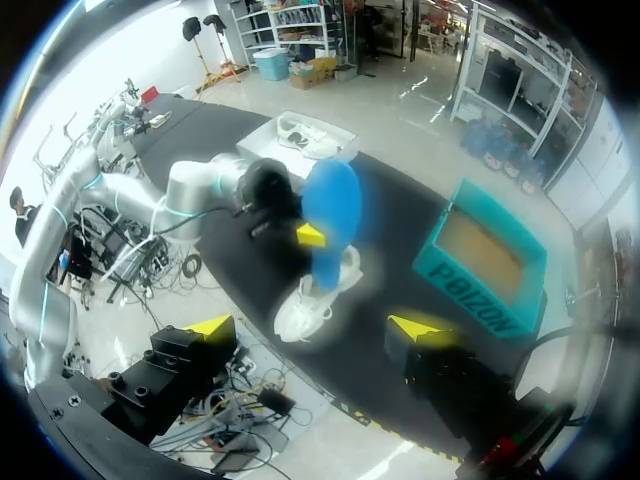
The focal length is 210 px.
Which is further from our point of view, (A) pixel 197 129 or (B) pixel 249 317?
(A) pixel 197 129

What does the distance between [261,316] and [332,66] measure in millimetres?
3526

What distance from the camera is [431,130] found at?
193.2cm

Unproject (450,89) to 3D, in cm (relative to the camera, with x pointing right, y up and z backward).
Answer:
(246.3, 274.5, -242.1)

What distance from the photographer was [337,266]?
0.32m

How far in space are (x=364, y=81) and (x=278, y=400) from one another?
3.95m

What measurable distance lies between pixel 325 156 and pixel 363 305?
52.3 cm

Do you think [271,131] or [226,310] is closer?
[271,131]

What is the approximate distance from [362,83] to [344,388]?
3.60m

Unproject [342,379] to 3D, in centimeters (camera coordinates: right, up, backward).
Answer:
(7.4, -34.7, -45.1)

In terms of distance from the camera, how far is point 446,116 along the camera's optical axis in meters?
2.04

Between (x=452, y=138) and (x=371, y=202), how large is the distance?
85.14 inches

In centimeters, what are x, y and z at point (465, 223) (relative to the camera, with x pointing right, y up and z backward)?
(51.5, 6.4, -57.8)

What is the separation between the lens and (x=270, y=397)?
944mm

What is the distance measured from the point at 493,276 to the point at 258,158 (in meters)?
0.91

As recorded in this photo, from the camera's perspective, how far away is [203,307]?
1348 mm

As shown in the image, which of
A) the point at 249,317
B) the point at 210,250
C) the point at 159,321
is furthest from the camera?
the point at 159,321

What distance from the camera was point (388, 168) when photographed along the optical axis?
717 mm

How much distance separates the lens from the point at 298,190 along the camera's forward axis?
0.67 m

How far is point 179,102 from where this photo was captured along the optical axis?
1.46 meters

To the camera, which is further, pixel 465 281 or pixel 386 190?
pixel 386 190

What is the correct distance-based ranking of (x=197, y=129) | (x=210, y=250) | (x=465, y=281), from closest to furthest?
1. (x=465, y=281)
2. (x=210, y=250)
3. (x=197, y=129)

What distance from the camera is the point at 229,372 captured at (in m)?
1.02
